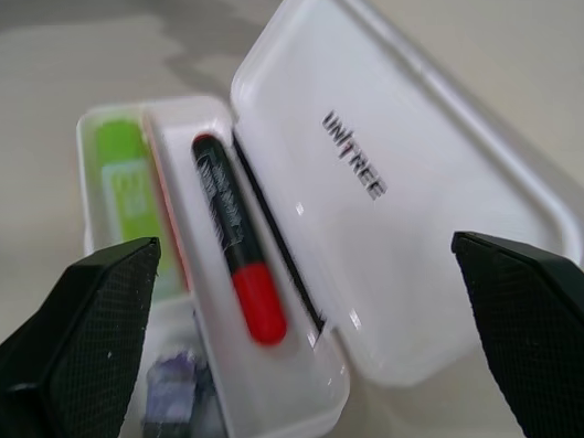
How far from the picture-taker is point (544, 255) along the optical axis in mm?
76

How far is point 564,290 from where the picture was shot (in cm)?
6.7

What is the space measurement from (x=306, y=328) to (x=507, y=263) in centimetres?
7.6

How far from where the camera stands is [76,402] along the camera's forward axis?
0.059m

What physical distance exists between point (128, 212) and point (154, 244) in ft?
0.194

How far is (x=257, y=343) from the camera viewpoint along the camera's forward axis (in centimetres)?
13.7

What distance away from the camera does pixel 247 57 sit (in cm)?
18.6

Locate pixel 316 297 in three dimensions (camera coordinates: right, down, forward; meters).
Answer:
(0.007, 0.025, 0.137)

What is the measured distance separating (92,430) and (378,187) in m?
0.098

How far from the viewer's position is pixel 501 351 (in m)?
0.081

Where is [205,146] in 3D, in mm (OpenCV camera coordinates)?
(-34, -29, 171)

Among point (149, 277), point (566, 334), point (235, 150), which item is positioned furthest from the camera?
point (235, 150)

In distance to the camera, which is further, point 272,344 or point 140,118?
point 140,118

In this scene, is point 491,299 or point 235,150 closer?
point 491,299

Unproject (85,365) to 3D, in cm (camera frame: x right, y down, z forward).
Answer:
(-3.0, 2.1, 6.2)

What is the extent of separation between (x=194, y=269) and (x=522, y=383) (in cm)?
10.6

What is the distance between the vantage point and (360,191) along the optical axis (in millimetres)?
138

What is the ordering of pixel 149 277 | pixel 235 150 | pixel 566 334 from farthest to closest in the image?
pixel 235 150 > pixel 149 277 > pixel 566 334

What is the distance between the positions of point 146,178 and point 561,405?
140mm

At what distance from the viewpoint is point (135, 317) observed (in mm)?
84

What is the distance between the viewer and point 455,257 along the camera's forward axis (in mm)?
110

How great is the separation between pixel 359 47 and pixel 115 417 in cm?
12.8
